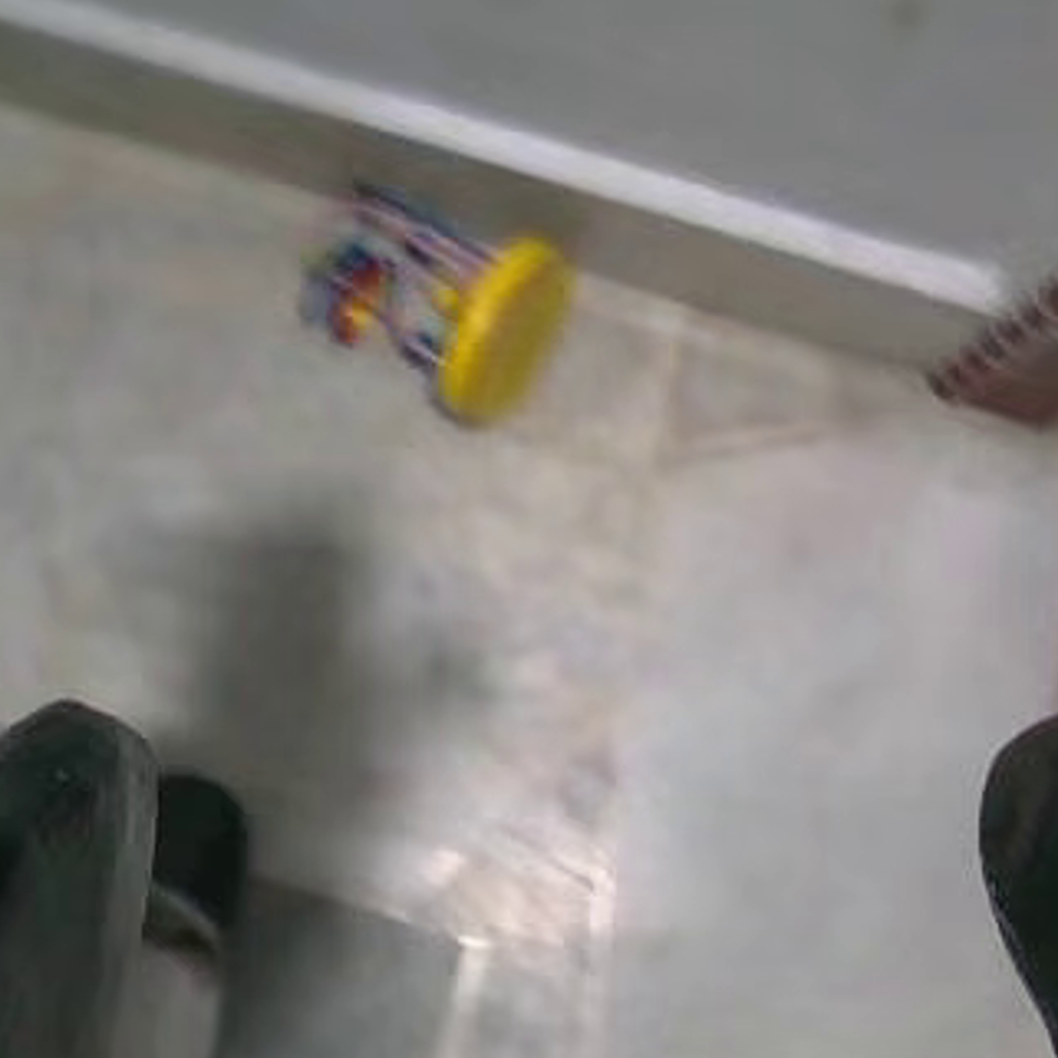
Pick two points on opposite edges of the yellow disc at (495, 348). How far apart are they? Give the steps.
Real size ≈ 8.5 cm
Endpoints: (465, 421), (541, 242)
Size in pixels = √((541 - 465)² + (421 - 242)²) = 194 px
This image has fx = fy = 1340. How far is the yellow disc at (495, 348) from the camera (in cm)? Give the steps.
Depth = focal length × real size / size in pixels = 1340 × 8.5 / 194 = 58.7 cm
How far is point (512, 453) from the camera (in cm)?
64.3
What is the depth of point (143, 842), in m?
0.103
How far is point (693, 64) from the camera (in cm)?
48.0
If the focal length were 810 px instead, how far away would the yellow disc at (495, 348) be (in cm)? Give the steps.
Depth = focal length × real size / size in pixels = 810 × 8.5 / 194 = 35.5 cm
